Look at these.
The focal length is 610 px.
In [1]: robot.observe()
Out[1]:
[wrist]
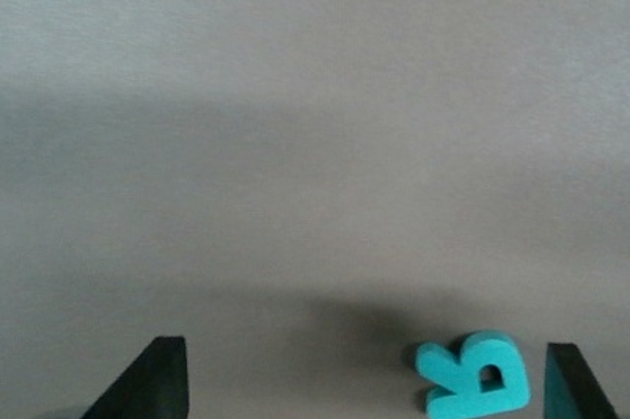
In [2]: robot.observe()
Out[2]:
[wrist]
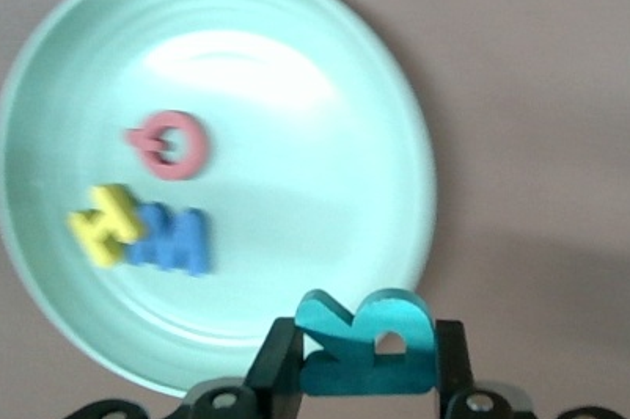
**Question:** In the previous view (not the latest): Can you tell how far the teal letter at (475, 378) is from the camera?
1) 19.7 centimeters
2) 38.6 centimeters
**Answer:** 1

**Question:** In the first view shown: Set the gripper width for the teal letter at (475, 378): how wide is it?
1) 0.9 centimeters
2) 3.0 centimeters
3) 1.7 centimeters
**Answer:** 2

